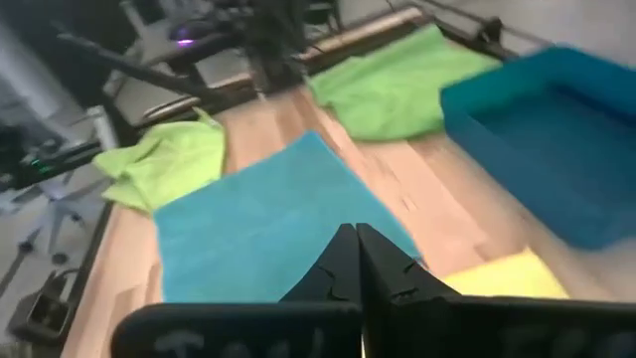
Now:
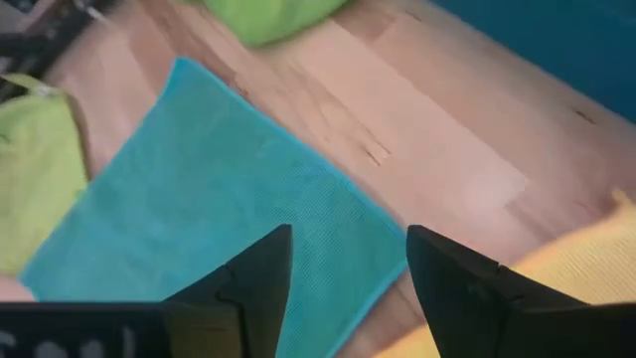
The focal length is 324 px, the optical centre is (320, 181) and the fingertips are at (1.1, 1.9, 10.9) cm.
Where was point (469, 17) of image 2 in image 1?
[476, 158]
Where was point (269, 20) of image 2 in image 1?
[369, 130]
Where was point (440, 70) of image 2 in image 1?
[456, 178]
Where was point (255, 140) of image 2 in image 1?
[341, 182]
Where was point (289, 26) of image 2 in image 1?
[380, 136]
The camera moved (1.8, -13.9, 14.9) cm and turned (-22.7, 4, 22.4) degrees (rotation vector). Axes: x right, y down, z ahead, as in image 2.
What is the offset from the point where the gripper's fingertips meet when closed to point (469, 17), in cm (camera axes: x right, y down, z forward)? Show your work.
In image 1: (476, 158)
Lens distortion: small
Without the rotation = (476, 158) rotated by (22.7, -4, -22.4) degrees = (421, -40)
Shift in y = -40 − 17 = -57 px
Pixels from centre = -40 − 181 = -221 px
Depth = (focal length × move down − pixels from centre × move ahead) ÷ shift = (324 × (-13.9) − (-221) × 14.9) ÷ (-57) = (-4503.6 − (-3292.9)) ÷ (-57) = -1210.7 ÷ (-57) = 21.2 cm
Right of the camera ≈ 9.9 cm
Down from the camera ≈ -10.8 cm
Offset = (right, down, depth) − fingertips = (9.9, -10.8, 21.2) − (1.1, 1.9, 10.9) = (8.8, -12.7, 10.3) cm
Between the fingers? no
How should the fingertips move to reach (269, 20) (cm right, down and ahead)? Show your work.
In image 1: (369, 130)
Lens distortion: small
Without the rotation = (369, 130) rotated by (22.7, -4, -22.4) degrees = (298, -28)
Shift in y = -28 − 20 = -48 px
Pixels from centre = -28 − 181 = -209 px
Depth = (focal length × move down − pixels from centre × move ahead) ÷ shift = (324 × (-13.9) − (-209) × 14.9) ÷ (-48) = (-4503.6 − (-3114.1)) ÷ (-48) = -1389.5 ÷ (-48) = 28.9 cm
Right of the camera = (x − centre x) × depth ÷ focal length = (269 − 320) × 28.9 ÷ 324 = -4.5 cm
Down from the camera = (y − centre y) × depth ÷ focal length = (20 − 181) × 28.9 ÷ 324 = -14.4 cm
Offset = (right, down, depth) − fingertips = (-4.5, -14.4, 28.9) − (1.1, 1.9, 10.9) = (-5.6, -16.3, 18.0) cm
Between the fingers? no
